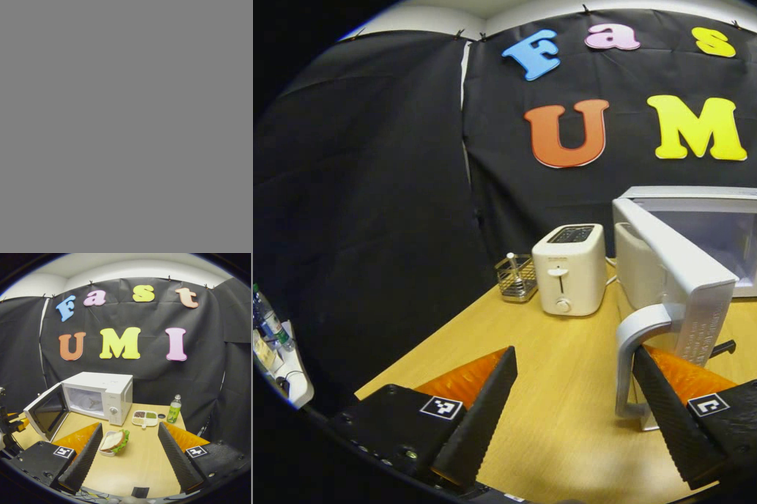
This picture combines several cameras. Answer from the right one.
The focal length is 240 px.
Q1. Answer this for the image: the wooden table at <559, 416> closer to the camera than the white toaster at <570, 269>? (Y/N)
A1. Y

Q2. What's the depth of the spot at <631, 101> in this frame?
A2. 54.3 cm

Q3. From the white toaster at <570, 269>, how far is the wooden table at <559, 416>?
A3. 26.9 cm

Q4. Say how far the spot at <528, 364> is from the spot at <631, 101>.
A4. 88.1 cm

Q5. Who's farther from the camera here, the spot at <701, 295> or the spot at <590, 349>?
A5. the spot at <590, 349>

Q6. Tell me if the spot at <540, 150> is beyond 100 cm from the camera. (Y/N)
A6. N

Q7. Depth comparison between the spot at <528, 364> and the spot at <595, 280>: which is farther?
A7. the spot at <595, 280>

